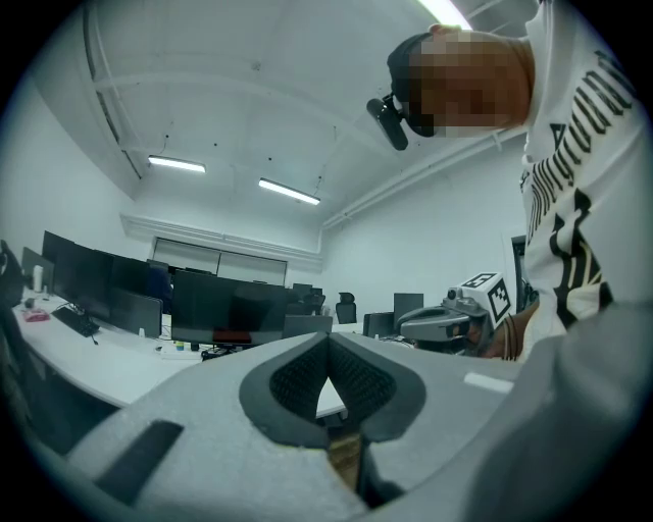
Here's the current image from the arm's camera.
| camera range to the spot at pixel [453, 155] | 1.4 metres |
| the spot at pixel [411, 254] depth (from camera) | 2.2 metres |
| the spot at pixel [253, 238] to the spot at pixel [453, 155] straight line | 4.0 metres |
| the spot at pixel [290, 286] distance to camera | 4.2 metres |
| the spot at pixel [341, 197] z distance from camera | 3.7 metres |
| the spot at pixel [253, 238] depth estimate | 3.4 metres |
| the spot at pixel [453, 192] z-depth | 1.7 metres |
